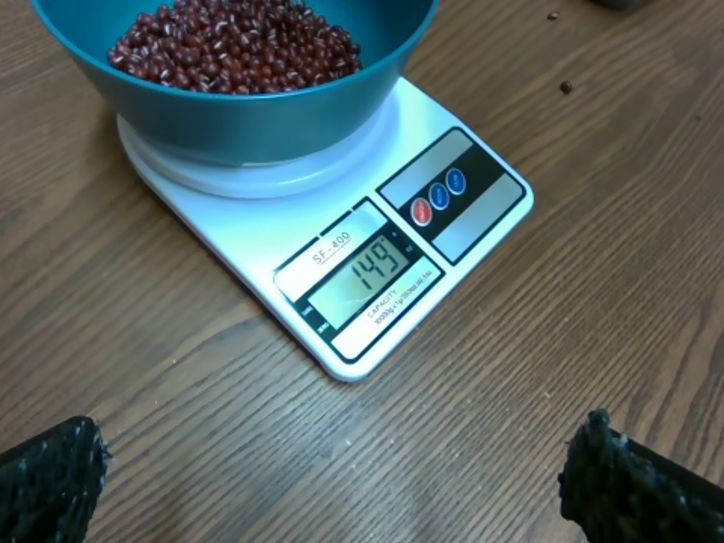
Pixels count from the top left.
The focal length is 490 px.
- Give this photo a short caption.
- Weighing red beans on a kitchen scale
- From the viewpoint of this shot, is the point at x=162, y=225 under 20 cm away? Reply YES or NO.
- NO
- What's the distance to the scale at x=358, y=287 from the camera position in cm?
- ~23.0 cm
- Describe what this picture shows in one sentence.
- A teal bowl of small dark red beans sits on a white digital kitchen scale on a wood-grain table, with two dark gripper fingers at the lower corners and a few stray beans on the table.
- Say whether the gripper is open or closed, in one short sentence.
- The gripper is open.
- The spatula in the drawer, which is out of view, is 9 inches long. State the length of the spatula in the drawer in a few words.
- 9 inches
